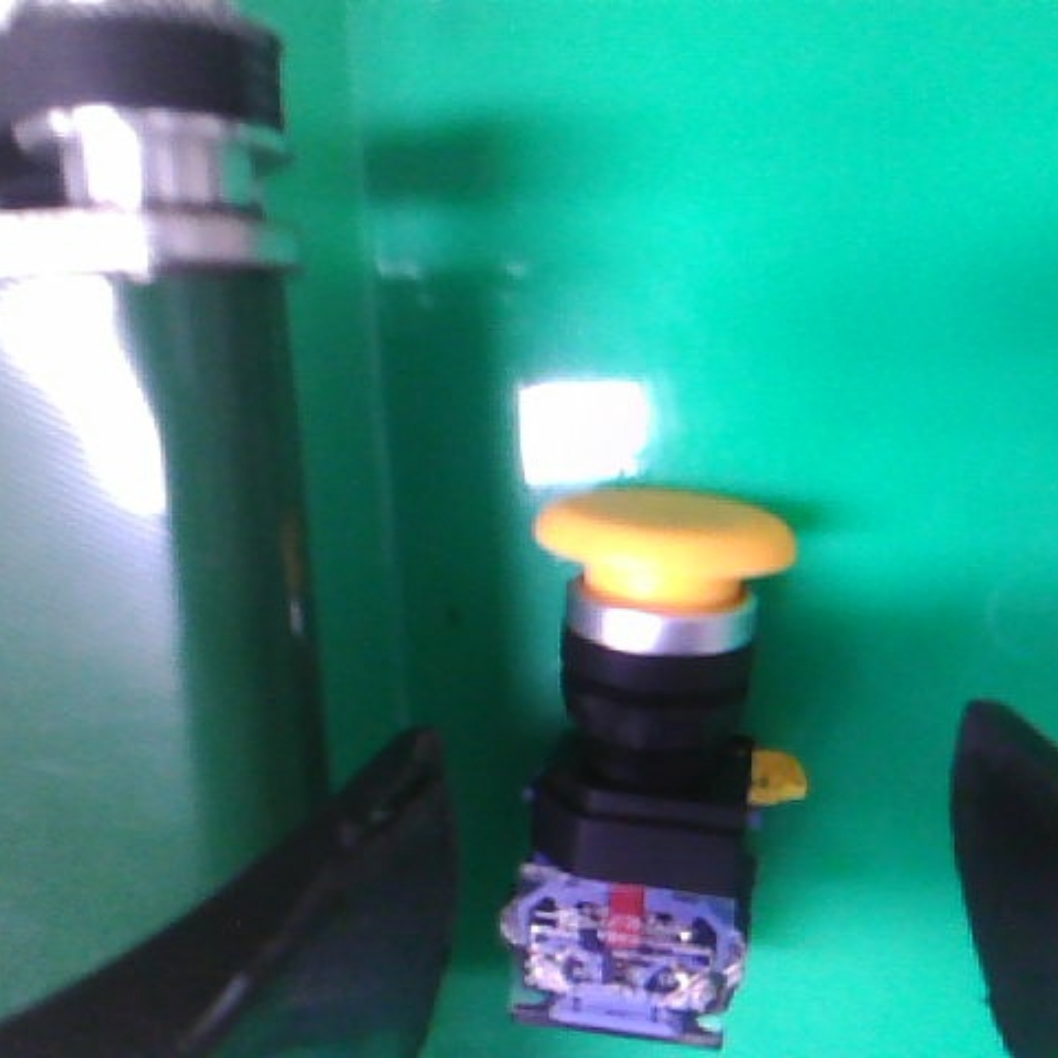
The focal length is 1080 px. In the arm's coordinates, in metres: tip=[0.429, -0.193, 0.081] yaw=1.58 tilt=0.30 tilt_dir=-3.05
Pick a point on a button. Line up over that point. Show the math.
Button: pixel (657, 664)
Spot straight below the gripper: (723, 712)
Offset right in the picture ~ -0.009 m
Offset up in the picture ~ 0.008 m
Picture right, in the arm's axes = (cos(yaw), sin(yaw)) = (cos(1.58), sin(1.58)) = (-0.009, 1.000)
Picture up, in the arm's axes = (-sin(yaw), cos(yaw)) = (-1.000, -0.009)
Move = offset right * picture right + offset up * picture up = -0.009 * (-0.009, 1.000) + 0.008 * (-1.000, -0.009) = (-0.008, -0.009) m
New position = tip + move = (0.429, -0.193) + (-0.008, -0.009) = (0.421, -0.202) m
Distance to move = sqrt((-0.008)**2 + (-0.009)**2) = 0.012 m
Lined up already (within 0.02 m)? 0.012 < 0.02, so yes
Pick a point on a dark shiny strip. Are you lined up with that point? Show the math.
Dark shiny strip: pixel (236, 563)
Spot straight below the gripper: (723, 712)
Offset right in the picture ~ -0.052 m
Offset up in the picture ~ 0.026 m
Picture right, in the arm's axes = (cos(yaw), sin(yaw)) = (cos(1.58), sin(1.58)) = (-0.009, 1.000)
Picture up, in the arm's axes = (-sin(yaw), cos(yaw)) = (-1.000, -0.009)
Move = offset right * picture right + offset up * picture up = -0.052 * (-0.009, 1.000) + 0.026 * (-1.000, -0.009) = (-0.026, -0.052) m
New position = tip + move = (0.429, -0.193) + (-0.026, -0.052) = (0.403, -0.245) m
Distance to move = sqrt((-0.026)**2 + (-0.052)**2) = 0.058 m
Lined up (within 0.02 m)? 0.058 >= 0.02, so no
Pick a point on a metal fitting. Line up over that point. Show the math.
Metal fitting: pixel (126, 131)
Spot straight below the gripper: (723, 712)
Offset right in the picture ~ -0.057 m
Offset up in the picture ~ 0.072 m
Picture right, in the arm's axes = (cos(yaw), sin(yaw)) = (cos(1.58), sin(1.58)) = (-0.009, 1.000)
Picture up, in the arm's axes = (-sin(yaw), cos(yaw)) = (-1.000, -0.009)
Move = offset right * picture right + offset up * picture up = -0.057 * (-0.009, 1.000) + 0.072 * (-1.000, -0.009) = (-0.071, -0.058) m
New position = tip + move = (0.429, -0.193) + (-0.071, -0.058) = (0.358, -0.251) m
Distance to move = sqrt((-0.071)**2 + (-0.058)**2) = 0.092 m
Lined up already (within 0.02 m)? 0.092 >= 0.02, so no
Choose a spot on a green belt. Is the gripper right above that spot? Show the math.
Green belt: pixel (1052, 331)
Spot straight below the gripper: (723, 712)
Offset right in the picture ~ 0.054 m
Offset up in the picture ~ 0.055 m
Picture right, in the arm's axes = (cos(yaw), sin(yaw)) = (cos(1.58), sin(1.58)) = (-0.009, 1.000)
Picture up, in the arm's axes = (-sin(yaw), cos(yaw)) = (-1.000, -0.009)
Move = offset right * picture right + offset up * picture up = 0.054 * (-0.009, 1.000) + 0.055 * (-1.000, -0.009) = (-0.055, 0.054) m
New position = tip + move = (0.429, -0.193) + (-0.055, 0.054) = (0.374, -0.139) m
Distance to move = sqrt((-0.055)**2 + 0.054**2) = 0.077 m
Lined up (within 0.02 m)? 0.077 >= 0.02, so no
